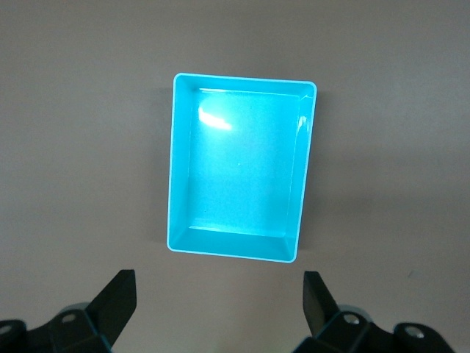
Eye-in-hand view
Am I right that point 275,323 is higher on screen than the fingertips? No.
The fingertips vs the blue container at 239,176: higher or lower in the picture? In the picture, the fingertips appear lower than the blue container at 239,176.
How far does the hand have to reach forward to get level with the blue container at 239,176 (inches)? Looks like 17.5 in.
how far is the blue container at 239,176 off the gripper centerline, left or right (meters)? Best guess: 0.013 m right.
